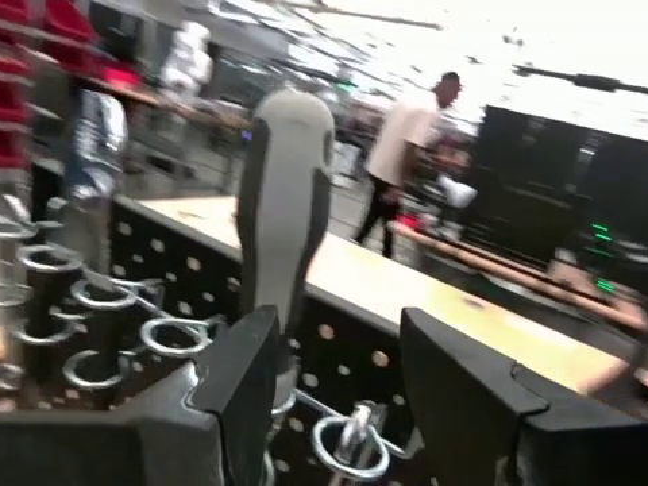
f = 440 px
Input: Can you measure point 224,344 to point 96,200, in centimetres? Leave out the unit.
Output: 13.1
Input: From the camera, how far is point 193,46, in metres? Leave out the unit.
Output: 3.001
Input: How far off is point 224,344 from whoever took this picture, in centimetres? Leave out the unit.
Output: 7.7
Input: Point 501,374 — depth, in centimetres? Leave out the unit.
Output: 7.0
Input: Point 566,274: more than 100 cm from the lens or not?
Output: yes
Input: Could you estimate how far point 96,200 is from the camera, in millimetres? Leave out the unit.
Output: 176
